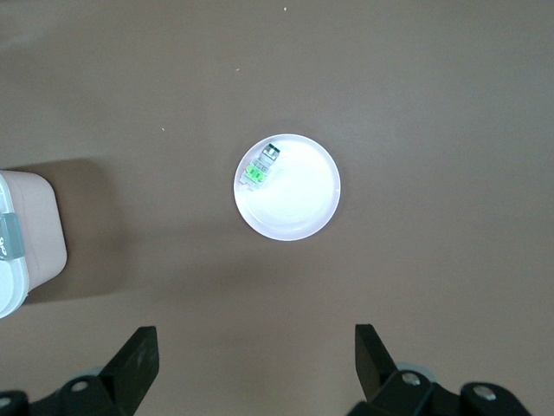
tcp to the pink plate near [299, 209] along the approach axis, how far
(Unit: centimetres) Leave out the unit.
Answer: 43.6
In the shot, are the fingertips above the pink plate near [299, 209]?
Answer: no
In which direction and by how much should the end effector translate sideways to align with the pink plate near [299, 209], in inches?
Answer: right by 2.0
